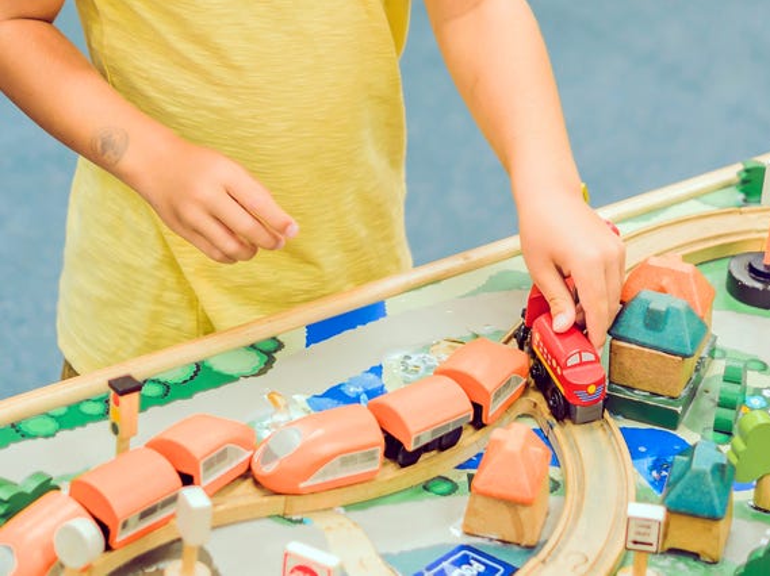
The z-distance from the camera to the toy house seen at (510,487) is 41 in.
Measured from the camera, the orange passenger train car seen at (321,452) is 42 in away.
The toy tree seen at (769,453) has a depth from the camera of 42 in.
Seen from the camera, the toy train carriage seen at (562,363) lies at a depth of 44 in.
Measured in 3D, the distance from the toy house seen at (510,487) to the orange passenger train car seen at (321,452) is 4 in.
